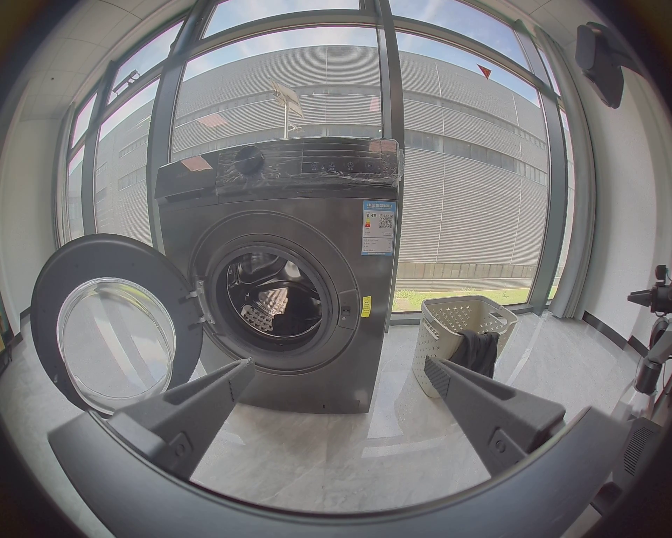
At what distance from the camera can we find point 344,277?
39.9 centimetres

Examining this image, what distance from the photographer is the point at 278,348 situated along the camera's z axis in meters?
0.488

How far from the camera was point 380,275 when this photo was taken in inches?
15.34

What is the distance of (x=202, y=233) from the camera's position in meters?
0.365

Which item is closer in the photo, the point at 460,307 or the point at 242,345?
the point at 242,345

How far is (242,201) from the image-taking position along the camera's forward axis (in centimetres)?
34.1

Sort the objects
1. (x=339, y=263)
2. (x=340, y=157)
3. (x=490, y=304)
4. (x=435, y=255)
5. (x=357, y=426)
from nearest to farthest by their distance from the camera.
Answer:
(x=340, y=157) → (x=339, y=263) → (x=357, y=426) → (x=490, y=304) → (x=435, y=255)

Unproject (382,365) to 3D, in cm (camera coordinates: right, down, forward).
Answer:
(23.1, 47.0, 81.2)

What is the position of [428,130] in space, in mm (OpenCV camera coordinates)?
(517, -770, 786)

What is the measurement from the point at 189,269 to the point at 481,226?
4.821 feet

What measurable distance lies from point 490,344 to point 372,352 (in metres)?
0.429

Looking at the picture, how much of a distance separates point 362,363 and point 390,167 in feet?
1.588

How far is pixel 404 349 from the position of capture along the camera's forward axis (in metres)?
0.911

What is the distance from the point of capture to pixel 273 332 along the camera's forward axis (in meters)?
0.564

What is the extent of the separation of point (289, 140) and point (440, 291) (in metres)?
1.215

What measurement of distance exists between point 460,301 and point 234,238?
2.974 ft

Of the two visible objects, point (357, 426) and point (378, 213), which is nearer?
point (378, 213)

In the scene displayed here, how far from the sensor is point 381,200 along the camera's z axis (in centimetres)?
34.1

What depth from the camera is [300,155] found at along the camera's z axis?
0.314 metres

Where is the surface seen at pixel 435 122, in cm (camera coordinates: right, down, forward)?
(56.0, -82.5, 76.7)

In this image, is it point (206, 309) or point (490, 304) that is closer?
point (206, 309)

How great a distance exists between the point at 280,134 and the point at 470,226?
4.109 feet

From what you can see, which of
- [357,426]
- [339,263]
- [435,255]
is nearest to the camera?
[339,263]
